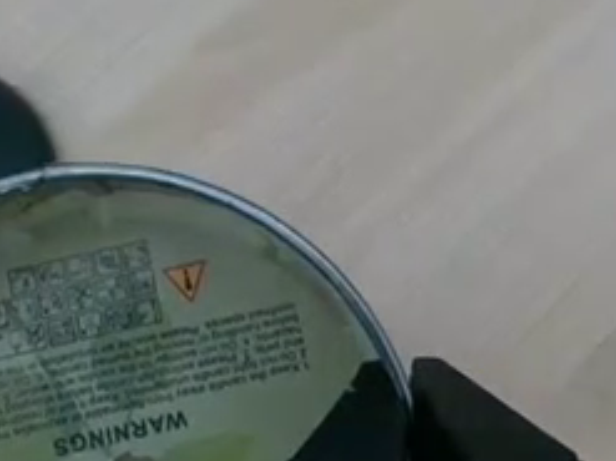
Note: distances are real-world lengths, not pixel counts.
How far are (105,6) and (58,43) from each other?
0.049 ft

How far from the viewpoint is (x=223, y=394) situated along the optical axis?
11.2cm

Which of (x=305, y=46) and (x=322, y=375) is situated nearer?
(x=322, y=375)

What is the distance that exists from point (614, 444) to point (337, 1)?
8.27 inches

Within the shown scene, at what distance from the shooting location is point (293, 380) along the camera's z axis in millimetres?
112

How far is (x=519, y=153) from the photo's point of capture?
0.186m

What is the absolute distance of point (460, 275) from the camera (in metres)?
0.182

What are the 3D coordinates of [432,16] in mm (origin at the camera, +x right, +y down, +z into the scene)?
(30, -51, 194)

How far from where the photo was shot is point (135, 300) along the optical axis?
11.3 centimetres

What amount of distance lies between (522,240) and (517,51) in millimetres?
45

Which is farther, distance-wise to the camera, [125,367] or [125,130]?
[125,130]

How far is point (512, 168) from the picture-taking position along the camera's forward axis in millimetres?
186

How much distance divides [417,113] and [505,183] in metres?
0.026

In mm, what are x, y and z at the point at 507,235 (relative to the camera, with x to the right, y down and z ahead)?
(45, 1, 183)

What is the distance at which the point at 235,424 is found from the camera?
0.112 meters

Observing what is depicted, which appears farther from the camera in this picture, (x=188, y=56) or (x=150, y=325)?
(x=188, y=56)

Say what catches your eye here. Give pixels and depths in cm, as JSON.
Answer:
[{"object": "greenish-gold can", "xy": [78, 402], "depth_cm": 11.3}]

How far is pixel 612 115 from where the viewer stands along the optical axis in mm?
186
